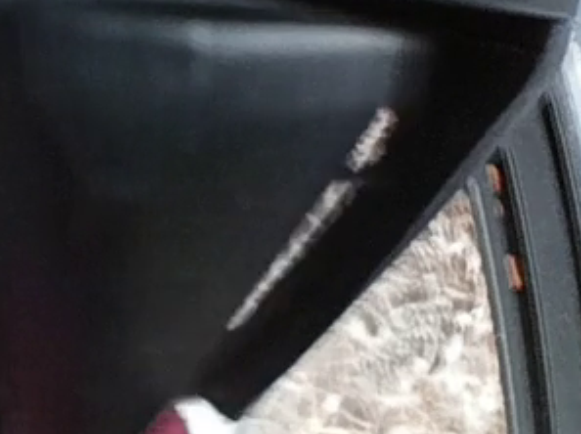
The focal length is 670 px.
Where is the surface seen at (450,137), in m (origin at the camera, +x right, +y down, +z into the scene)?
(0.019, -0.009, 0.078)

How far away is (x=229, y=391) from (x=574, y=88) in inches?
5.78

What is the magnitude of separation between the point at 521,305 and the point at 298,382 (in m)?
0.075

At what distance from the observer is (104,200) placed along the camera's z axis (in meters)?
0.031

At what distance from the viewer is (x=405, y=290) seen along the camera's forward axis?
147mm

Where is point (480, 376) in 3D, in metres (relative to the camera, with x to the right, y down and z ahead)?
(0.047, 0.039, 0.159)

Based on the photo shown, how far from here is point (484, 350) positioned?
16.1cm

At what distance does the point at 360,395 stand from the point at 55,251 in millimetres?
112

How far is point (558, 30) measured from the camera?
72mm

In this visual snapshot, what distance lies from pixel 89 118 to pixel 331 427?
115mm

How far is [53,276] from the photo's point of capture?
3.7cm

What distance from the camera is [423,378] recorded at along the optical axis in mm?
148

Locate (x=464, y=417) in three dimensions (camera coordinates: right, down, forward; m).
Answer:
(0.043, 0.048, 0.155)

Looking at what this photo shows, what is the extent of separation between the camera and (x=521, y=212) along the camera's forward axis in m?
0.174

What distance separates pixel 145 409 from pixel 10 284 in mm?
16

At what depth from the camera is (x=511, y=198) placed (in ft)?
0.576

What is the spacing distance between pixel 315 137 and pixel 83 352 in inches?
0.82

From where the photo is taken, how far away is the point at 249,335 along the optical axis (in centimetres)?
10.0
